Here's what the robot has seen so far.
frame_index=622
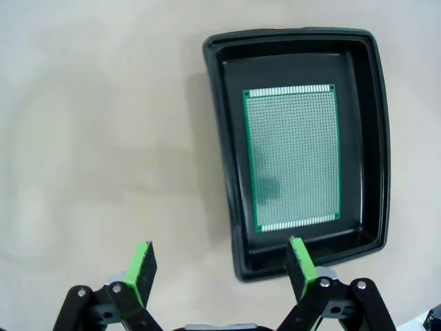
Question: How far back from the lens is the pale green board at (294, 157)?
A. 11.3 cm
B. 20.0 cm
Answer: B

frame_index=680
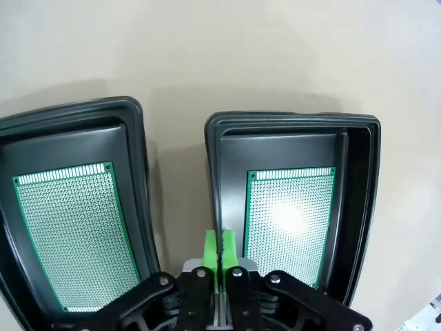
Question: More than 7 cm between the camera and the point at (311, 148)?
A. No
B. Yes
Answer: B

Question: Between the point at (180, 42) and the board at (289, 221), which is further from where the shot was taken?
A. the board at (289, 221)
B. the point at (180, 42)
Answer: A

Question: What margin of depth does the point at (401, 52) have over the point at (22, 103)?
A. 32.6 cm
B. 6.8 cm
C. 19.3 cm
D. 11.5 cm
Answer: B

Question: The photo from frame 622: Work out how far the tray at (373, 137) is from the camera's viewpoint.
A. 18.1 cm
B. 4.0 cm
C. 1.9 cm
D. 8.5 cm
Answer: A

